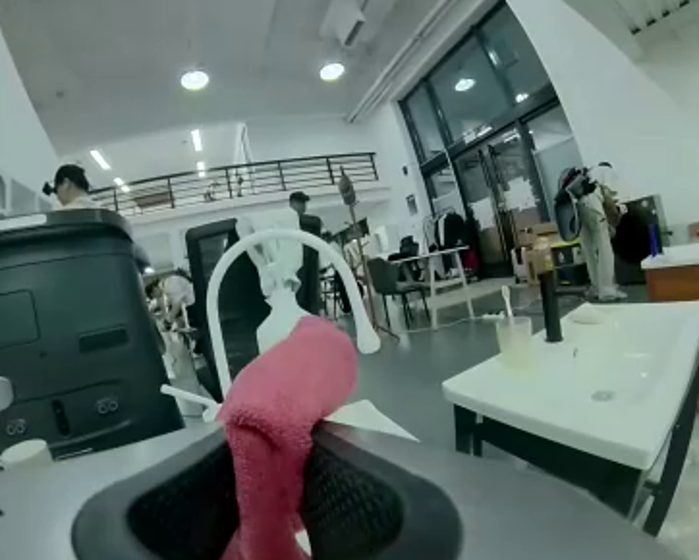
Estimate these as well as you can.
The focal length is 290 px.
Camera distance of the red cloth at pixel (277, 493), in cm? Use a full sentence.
Along the camera's viewing axis, the red cloth at pixel (277, 493) is 8.6 centimeters out.
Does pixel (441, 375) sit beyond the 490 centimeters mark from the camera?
no
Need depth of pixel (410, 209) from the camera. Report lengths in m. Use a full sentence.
Measured from the camera, pixel (410, 209) is 6.609 meters away.
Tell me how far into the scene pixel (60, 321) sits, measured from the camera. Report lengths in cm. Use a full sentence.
From the lens, pixel (60, 321) is about 46.0 centimeters away.
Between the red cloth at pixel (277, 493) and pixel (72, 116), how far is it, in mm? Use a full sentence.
Taking depth into account, pixel (72, 116) and the red cloth at pixel (277, 493) are 6994 millimeters apart.
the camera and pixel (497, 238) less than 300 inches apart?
yes
